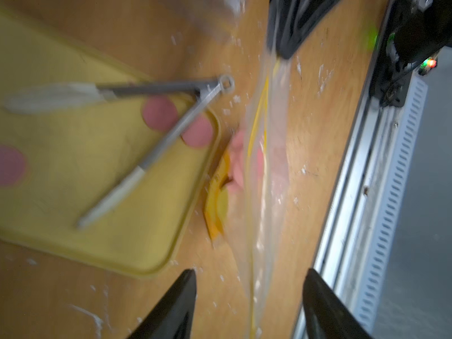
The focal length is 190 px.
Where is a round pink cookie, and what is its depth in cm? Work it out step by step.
Pixel: (159, 113)
Endpoints: (147, 126), (171, 102)
Size in pixels = sqrt((171 - 147)^2 + (126 - 102)^2) = 34 px
Actual size ≈ 4.4 cm
Depth = focal length * actual size / size in pixels = 190 * 4.4 / 34 = 24.6 cm
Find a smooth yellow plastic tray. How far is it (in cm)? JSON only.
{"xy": [82, 147], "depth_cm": 23.2}
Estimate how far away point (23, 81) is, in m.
0.223
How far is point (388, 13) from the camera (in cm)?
36.7
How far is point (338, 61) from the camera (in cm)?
33.5
